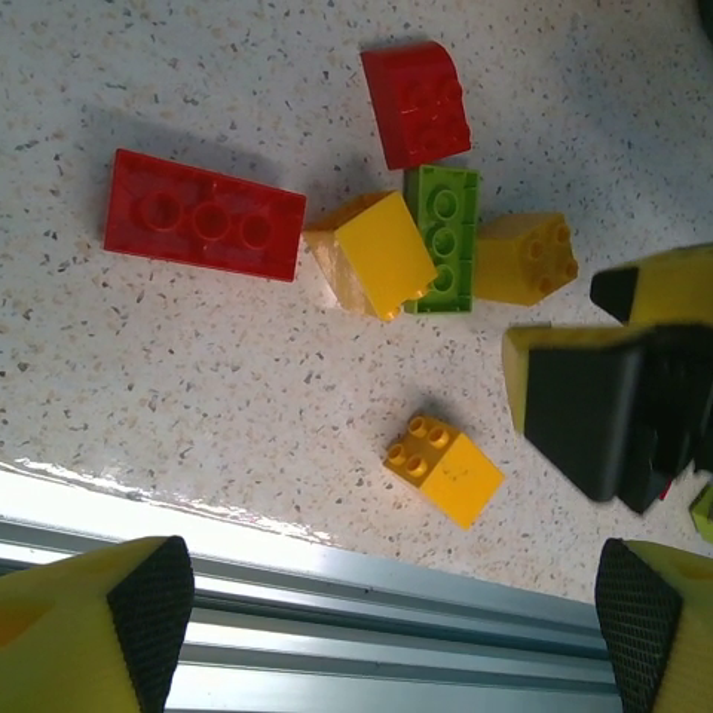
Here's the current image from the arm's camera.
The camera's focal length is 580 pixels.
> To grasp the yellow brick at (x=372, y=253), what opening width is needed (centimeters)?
4.1
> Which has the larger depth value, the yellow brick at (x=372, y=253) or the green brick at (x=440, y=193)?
green brick
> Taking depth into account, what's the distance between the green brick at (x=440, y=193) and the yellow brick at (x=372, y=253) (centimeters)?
5.4
